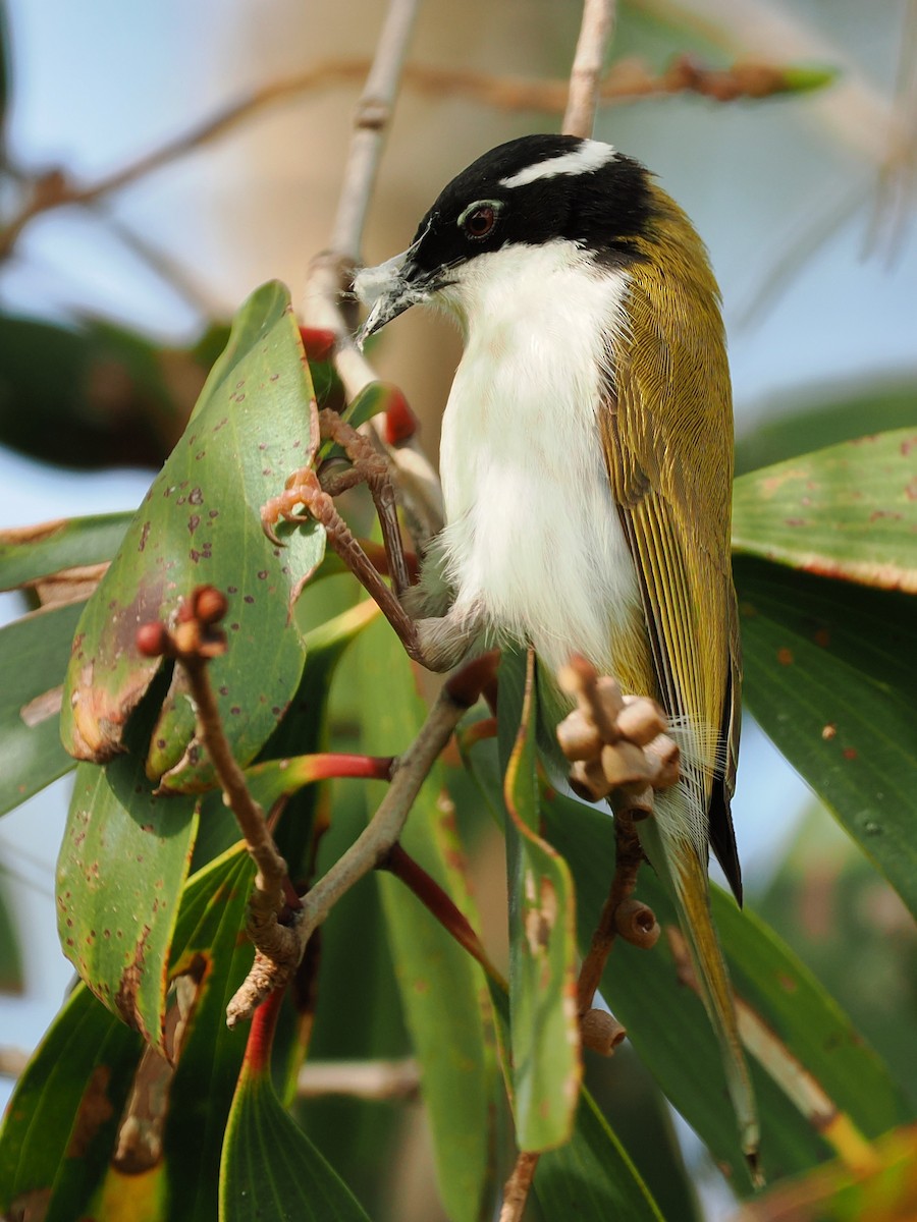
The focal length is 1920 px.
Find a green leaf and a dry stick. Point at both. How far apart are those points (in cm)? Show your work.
Green leaf: pixel (209, 551), depth ≈ 19.6 cm
Dry stick: pixel (363, 842), depth ≈ 21.2 cm
Gap in the image plane ≈ 3.5 cm
Depth gap = 21.2 − 19.6 = 1.6 cm
Straight-line distance = √(gap in the image plane² + depth gap²) = √(3.5² + 1.6²) = 3.8 cm
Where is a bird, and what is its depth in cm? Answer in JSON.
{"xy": [589, 471], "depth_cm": 24.0}
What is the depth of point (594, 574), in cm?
24.0
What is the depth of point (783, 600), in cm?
25.3
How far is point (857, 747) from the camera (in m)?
0.244
